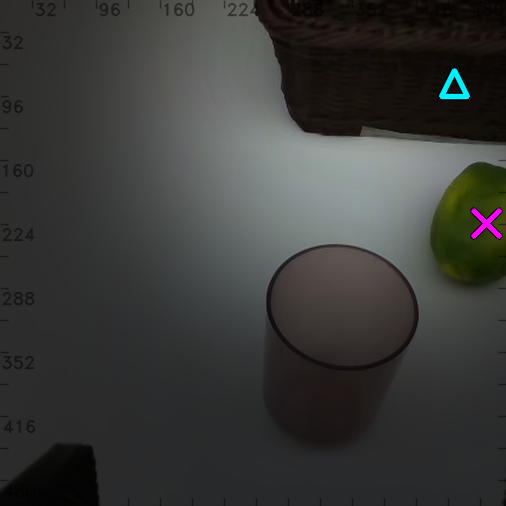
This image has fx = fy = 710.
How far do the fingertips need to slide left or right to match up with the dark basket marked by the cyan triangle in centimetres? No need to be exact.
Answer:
right: 11 cm
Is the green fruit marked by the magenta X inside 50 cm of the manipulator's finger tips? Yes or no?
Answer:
yes
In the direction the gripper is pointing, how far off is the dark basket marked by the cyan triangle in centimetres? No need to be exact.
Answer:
roughly 40 cm
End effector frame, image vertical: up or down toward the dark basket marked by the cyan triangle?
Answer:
up
